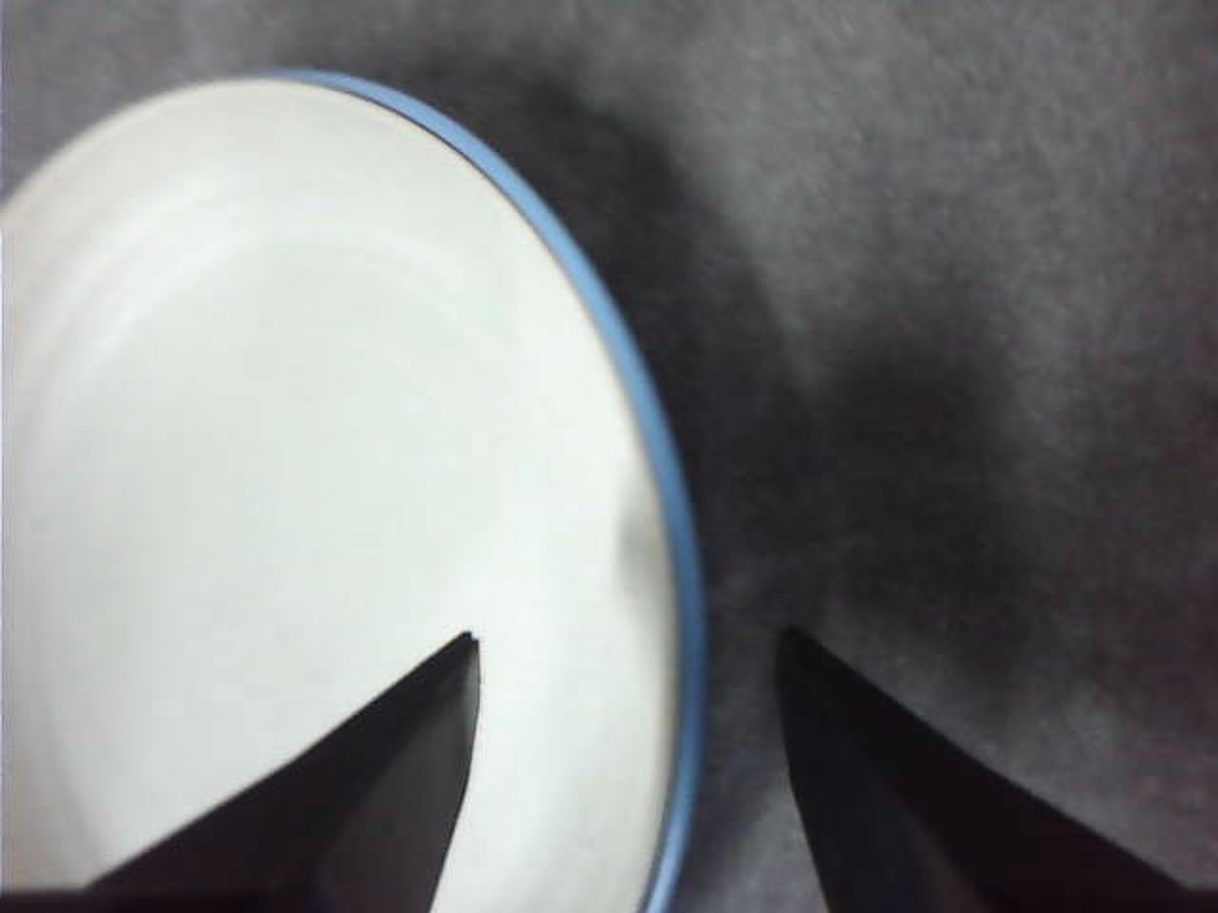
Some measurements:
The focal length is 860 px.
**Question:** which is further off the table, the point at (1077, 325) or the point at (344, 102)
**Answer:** point at (344, 102)

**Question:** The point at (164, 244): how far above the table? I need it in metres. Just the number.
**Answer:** 0.022

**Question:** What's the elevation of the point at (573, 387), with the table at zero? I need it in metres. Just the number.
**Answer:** 0.021

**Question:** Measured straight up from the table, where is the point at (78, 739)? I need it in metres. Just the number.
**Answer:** 0.019

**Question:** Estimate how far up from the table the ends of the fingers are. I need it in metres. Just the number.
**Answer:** 0.027

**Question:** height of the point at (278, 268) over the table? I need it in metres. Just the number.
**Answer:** 0.015

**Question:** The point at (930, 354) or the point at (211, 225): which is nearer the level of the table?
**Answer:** point at (930, 354)

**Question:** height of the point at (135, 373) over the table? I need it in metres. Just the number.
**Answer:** 0.016

